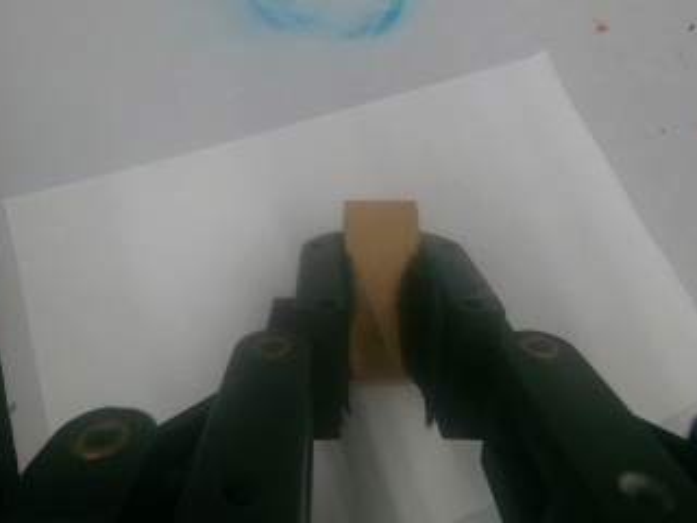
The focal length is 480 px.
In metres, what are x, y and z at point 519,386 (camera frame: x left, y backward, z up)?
(-0.023, -0.064, -0.017)

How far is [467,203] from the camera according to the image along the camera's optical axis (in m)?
0.12

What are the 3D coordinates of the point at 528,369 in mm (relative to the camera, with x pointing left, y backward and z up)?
(-25, -67, -15)

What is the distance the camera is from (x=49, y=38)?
0.13m

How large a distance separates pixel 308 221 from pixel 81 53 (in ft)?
0.26

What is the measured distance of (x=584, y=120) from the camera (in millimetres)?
135

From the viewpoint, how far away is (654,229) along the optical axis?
0.415ft

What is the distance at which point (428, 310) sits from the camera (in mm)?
85

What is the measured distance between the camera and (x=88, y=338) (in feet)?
0.35

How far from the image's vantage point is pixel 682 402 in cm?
11.3

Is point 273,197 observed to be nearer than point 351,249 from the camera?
No

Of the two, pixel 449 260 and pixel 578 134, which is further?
pixel 578 134

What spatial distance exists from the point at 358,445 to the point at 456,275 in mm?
45

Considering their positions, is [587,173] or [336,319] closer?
[336,319]

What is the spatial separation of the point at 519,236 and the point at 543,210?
11 millimetres

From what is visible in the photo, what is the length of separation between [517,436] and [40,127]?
0.13 m

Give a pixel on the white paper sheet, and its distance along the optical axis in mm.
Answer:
(205, 251), 114 mm

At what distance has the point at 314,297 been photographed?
0.08 metres
